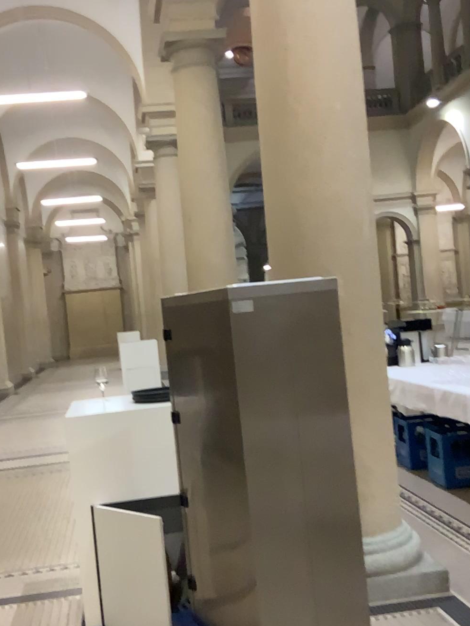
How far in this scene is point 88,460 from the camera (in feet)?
11.0

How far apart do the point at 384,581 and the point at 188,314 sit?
5.58ft

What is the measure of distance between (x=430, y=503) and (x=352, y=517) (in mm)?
2403

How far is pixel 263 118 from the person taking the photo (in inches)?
147

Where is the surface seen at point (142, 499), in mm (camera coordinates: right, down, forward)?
(-406, 819, 3261)

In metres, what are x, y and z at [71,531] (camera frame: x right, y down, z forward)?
(-1.07, 1.44, 4.85)

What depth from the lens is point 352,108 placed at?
360 centimetres

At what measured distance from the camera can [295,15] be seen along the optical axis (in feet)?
11.8

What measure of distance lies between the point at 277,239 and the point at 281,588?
5.67ft

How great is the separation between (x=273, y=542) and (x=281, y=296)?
0.80 meters

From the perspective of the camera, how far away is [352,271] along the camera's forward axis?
3.64 m

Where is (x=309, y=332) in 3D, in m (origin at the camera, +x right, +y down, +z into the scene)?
(0.25, 0.07, 2.52)

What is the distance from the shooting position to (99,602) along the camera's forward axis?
341 cm

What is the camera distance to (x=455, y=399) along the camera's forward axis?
4.90 meters

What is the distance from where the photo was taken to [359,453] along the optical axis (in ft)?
11.7

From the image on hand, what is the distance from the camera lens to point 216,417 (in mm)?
2571

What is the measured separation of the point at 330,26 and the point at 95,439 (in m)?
2.21
